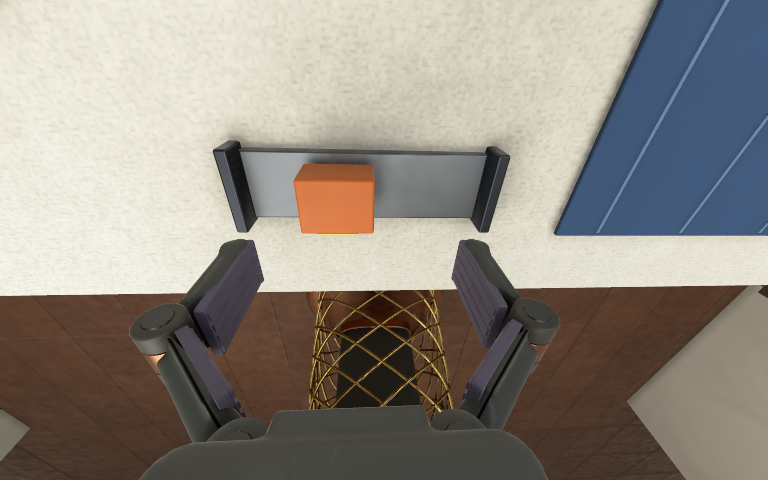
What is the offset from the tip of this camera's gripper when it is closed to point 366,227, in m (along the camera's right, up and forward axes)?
(-0.001, 0.019, 0.073)

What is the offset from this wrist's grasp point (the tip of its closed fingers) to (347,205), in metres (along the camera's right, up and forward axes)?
(-0.014, 0.034, 0.062)

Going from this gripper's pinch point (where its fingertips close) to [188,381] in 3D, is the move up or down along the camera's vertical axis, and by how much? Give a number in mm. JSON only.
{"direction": "down", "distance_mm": 28}

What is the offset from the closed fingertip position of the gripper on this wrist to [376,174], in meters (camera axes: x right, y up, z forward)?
(0.006, 0.064, 0.091)

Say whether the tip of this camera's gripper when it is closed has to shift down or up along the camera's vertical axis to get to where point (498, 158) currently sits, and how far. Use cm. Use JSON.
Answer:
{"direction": "up", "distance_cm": 7.2}

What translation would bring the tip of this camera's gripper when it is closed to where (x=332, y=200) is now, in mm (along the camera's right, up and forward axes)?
(-25, 38, 59)

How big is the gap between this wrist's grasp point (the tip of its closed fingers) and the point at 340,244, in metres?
0.14

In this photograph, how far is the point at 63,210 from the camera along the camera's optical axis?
237 millimetres

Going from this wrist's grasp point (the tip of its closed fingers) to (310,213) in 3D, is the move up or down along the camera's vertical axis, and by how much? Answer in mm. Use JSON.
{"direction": "up", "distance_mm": 29}

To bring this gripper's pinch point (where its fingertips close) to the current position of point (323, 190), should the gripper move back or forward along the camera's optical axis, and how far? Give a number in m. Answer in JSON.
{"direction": "forward", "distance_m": 0.054}

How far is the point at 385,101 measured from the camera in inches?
8.03

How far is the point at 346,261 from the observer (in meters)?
0.29

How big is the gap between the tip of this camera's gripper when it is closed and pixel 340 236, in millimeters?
137

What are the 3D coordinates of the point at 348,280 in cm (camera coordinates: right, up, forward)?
(-3.9, -4.5, 30.1)

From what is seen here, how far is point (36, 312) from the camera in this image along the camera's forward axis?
125.3 cm

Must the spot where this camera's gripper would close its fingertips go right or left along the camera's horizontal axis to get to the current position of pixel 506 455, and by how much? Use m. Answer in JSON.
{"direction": "right", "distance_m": 0.033}

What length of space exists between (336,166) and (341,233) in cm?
5.2

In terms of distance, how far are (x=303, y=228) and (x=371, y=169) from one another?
0.07m

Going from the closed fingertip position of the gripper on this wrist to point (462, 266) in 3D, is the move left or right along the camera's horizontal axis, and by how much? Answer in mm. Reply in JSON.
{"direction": "right", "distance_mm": 49}

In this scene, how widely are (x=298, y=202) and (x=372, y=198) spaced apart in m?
0.05
